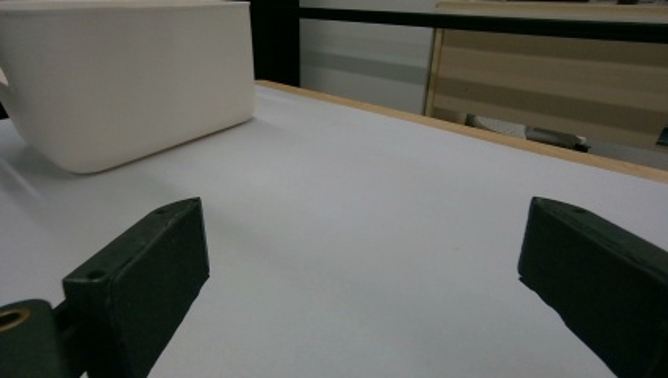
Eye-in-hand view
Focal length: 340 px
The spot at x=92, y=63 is 106 mm above the table.
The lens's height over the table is 161 mm.
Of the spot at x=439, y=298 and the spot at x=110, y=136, the spot at x=439, y=298 is lower.
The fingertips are 99 mm off the table.
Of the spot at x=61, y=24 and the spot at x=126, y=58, the spot at x=61, y=24 is higher.
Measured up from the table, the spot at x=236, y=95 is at 46 mm.
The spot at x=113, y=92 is 78 mm above the table.
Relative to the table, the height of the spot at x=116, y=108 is 63 mm.
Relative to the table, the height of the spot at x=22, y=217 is 0 mm.
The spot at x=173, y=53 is 105 mm above the table.
